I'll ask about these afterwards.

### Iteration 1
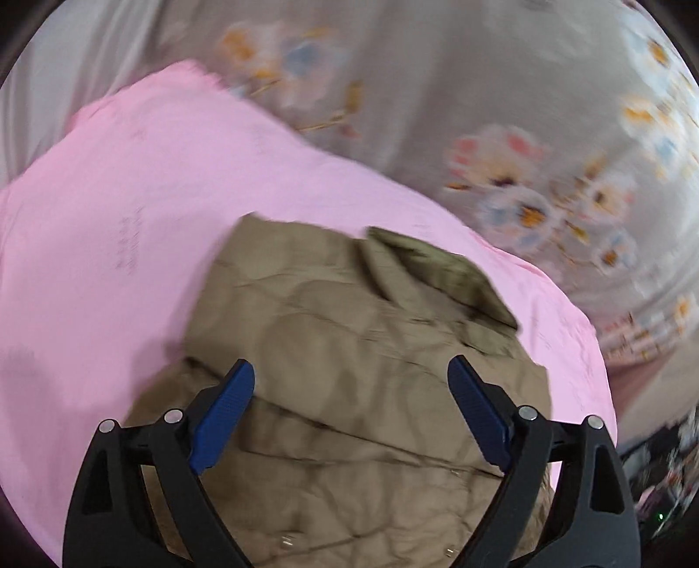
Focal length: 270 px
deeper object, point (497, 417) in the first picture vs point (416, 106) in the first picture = Point (416, 106) in the first picture.

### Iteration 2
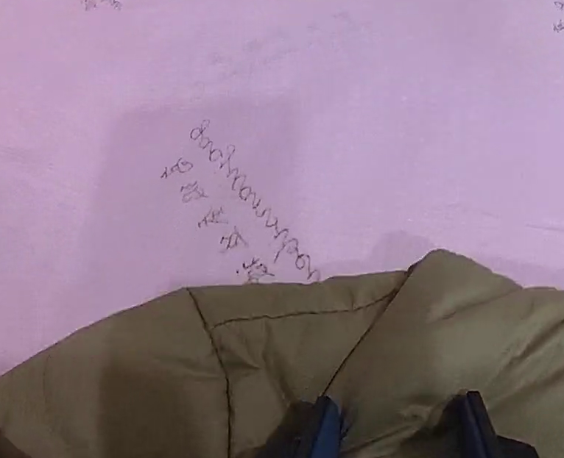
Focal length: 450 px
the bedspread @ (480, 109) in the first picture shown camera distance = 14 in.
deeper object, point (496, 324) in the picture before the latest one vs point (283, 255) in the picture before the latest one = Point (496, 324) in the picture before the latest one.
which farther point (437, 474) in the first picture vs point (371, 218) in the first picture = Point (371, 218) in the first picture.
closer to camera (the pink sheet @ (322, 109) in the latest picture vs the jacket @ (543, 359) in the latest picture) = The jacket.
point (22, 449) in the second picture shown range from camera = 4 in.
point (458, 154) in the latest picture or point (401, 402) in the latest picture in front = Point (401, 402) in the latest picture.
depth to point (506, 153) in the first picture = 16 in.
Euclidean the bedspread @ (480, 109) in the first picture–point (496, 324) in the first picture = 15 in.
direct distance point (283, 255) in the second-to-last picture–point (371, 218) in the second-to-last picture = 8 in.
